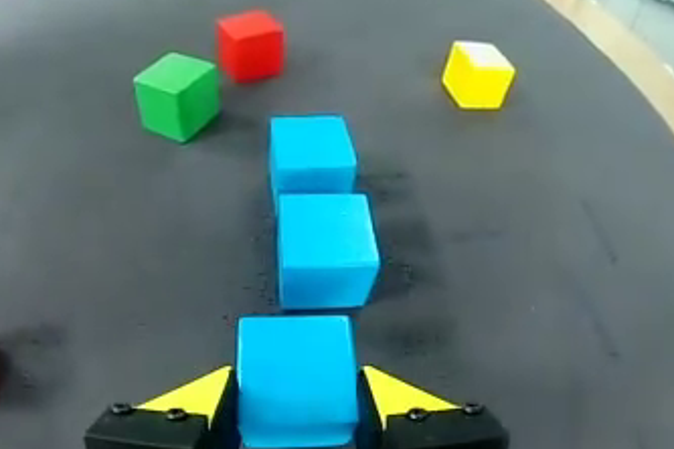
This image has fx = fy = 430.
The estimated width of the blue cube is 2.8 cm.
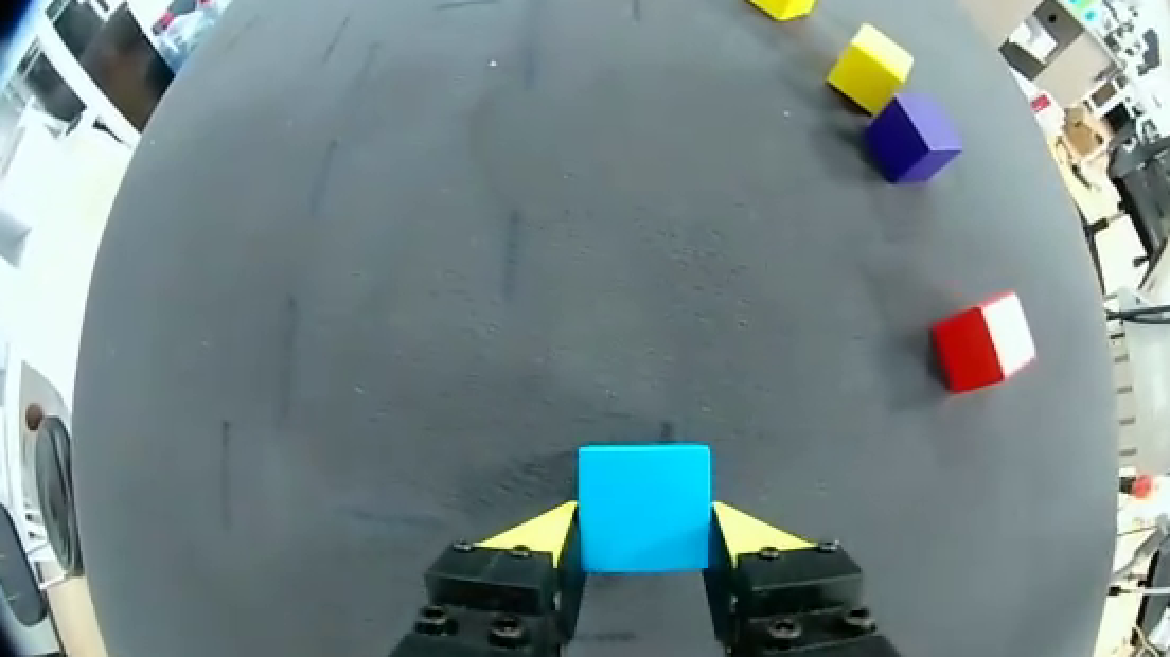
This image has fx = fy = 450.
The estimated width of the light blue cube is 3.0 cm.
